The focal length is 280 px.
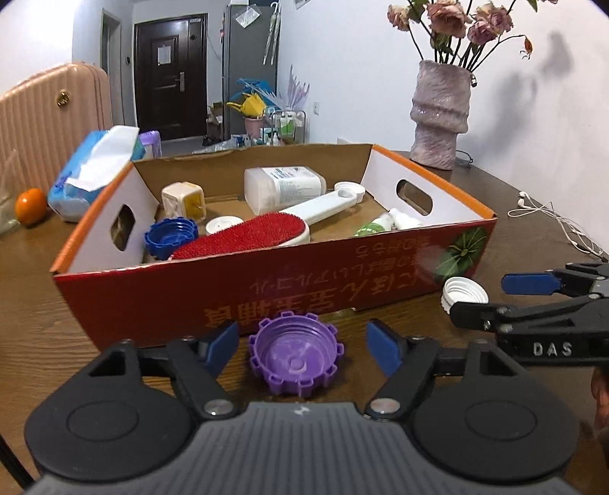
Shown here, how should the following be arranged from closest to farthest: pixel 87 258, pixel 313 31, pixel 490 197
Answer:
pixel 87 258, pixel 490 197, pixel 313 31

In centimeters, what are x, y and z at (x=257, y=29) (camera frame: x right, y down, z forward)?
(-46.9, -225.7, 218.0)

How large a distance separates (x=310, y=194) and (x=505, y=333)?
0.245 metres

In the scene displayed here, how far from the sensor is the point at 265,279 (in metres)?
0.157

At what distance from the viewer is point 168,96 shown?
3.636 metres

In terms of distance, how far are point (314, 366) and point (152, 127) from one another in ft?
16.038

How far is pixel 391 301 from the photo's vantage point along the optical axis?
211 mm

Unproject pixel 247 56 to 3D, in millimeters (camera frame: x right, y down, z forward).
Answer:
(-566, -1989, 2330)

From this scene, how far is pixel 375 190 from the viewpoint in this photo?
0.376 meters

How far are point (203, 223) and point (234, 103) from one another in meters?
2.603

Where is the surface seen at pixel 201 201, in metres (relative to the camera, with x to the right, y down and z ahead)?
(-0.111, -0.057, 0.294)

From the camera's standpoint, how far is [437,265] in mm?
204

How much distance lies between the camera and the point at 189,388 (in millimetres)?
66

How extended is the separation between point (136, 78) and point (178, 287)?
16.043 ft

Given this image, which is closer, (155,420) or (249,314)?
(155,420)

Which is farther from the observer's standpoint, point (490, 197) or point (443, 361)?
point (490, 197)

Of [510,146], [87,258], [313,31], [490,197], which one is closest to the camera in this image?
[87,258]

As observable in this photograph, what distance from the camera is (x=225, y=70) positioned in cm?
236.6

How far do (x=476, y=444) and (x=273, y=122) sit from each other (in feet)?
6.876

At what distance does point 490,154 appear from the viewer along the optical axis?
0.611 m

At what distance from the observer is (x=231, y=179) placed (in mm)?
340

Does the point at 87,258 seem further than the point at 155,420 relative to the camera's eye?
Yes
